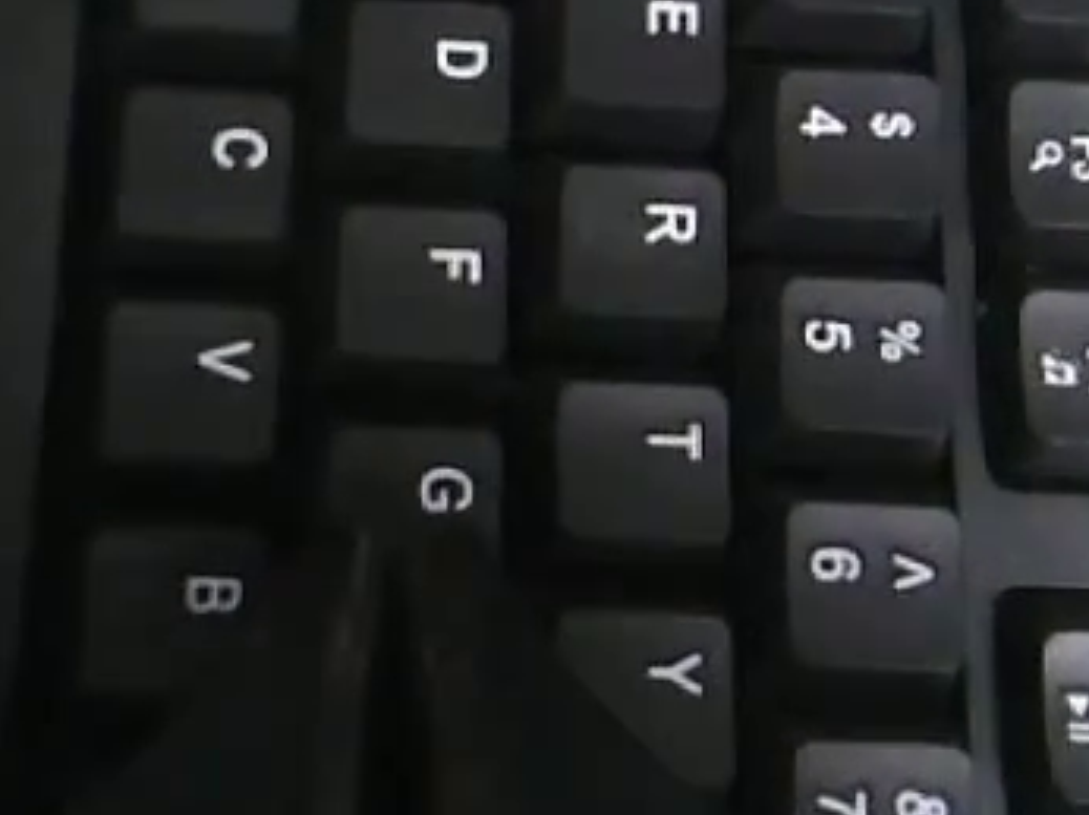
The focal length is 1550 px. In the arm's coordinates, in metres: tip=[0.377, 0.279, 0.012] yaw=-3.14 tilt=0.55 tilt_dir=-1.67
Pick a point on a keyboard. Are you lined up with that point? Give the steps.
Keyboard: pixel (577, 80)
Spot straight below the gripper: (387, 716)
Gap right in the image: about 0.016 m
Gap up in the image: about 0.054 m
Image right, in the arm's axes = (cos(yaw), sin(yaw)) = (cos(-3.14), sin(-3.14)) = (-1.000, -0.002)
Image up, in the arm's axes = (-sin(yaw), cos(yaw)) = (0.002, -1.000)
Move = gap right * image right + gap up * image up = 0.016 * (-1.000, -0.002) + 0.054 * (0.002, -1.000) = (-0.016, -0.054) m
New position = tip + move = (0.377, 0.279) + (-0.016, -0.054) = (0.361, 0.225) m
Distance to move = sqrt((-0.016)^2 + (-0.054)^2) = 0.056 m
Lined up (within 0.02 m)? 0.056 >= 0.02, so no
